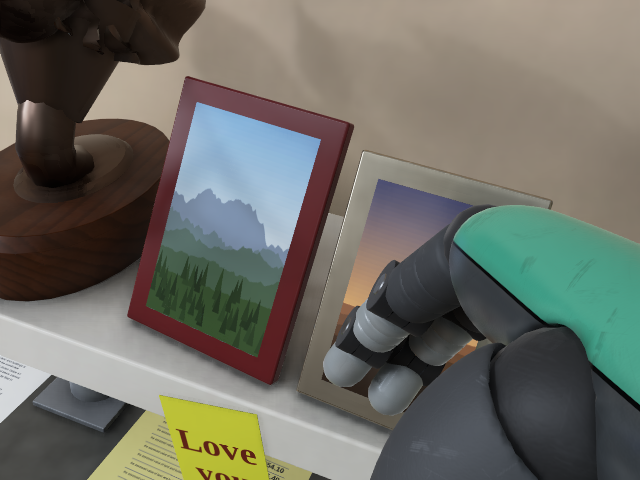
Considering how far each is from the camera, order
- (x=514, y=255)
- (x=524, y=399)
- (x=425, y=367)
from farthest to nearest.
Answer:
(x=425, y=367), (x=514, y=255), (x=524, y=399)

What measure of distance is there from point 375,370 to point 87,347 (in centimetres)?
20.2

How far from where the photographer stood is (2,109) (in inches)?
32.51

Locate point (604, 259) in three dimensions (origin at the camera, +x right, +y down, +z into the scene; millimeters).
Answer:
(50, 3, 99)

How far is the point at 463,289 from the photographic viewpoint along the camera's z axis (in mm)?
135

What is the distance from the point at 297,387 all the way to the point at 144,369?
106 mm

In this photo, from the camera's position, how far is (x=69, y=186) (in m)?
0.458

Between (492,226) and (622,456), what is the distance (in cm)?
6.8

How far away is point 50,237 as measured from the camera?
0.410 m

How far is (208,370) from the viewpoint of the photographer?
0.389 metres

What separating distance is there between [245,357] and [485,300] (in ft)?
0.923

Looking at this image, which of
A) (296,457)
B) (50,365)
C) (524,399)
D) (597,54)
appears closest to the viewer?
(524,399)

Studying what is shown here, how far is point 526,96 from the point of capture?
1.920 ft

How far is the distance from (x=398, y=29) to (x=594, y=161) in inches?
9.77

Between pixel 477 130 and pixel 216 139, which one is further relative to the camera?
pixel 477 130

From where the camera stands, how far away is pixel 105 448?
64.0 centimetres

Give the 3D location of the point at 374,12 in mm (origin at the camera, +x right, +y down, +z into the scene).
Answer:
(57, -239, 594)

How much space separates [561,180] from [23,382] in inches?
26.88

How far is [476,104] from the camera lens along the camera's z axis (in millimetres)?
605

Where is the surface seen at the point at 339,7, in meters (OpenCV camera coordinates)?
(0.021, -0.248, 0.603)

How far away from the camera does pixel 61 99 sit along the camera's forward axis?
0.424 m

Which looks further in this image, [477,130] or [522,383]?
[477,130]

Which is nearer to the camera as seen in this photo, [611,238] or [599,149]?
[611,238]
